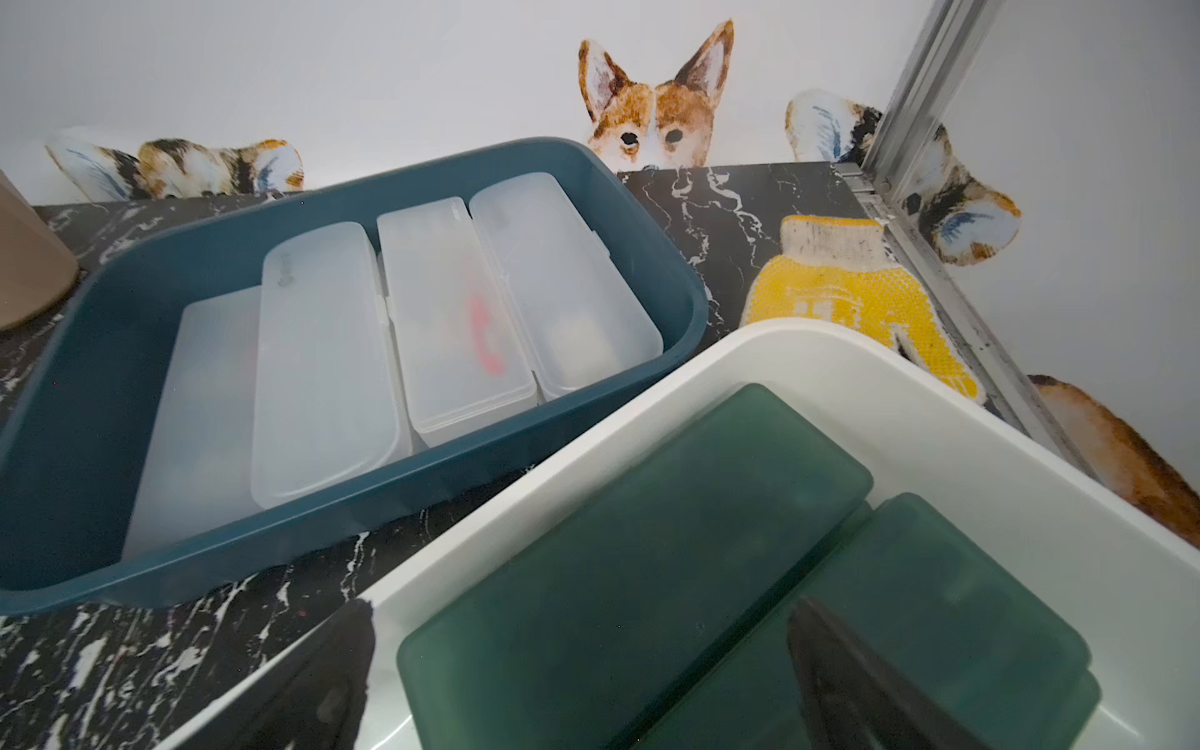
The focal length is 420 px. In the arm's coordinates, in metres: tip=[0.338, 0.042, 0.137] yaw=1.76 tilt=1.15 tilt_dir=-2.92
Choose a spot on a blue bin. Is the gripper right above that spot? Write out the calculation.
Blue bin: at (85, 498)
Going straight down, the gripper lands at: (596, 661)
Error right in the picture ≈ -0.255 m
Error up in the picture ≈ 0.064 m
Picture right, in the arm's axes = (cos(yaw), sin(yaw)) = (cos(1.76), sin(1.76)) = (-0.188, 0.982)
Picture up, in the arm's axes = (-sin(yaw), cos(yaw)) = (-0.982, -0.188)
Move = error right × picture right + error up × picture up = -0.255 × (-0.188, 0.982) + 0.064 × (-0.982, -0.188) = (-0.015, -0.262) m
Target = tip + move = (0.338, 0.042) + (-0.015, -0.262) = (0.323, -0.220) m
Length of the move = √((-0.015)² + (-0.262)²) = 0.262 m
Lined up (within 0.02 m)? 0.262 ≥ 0.02, so no
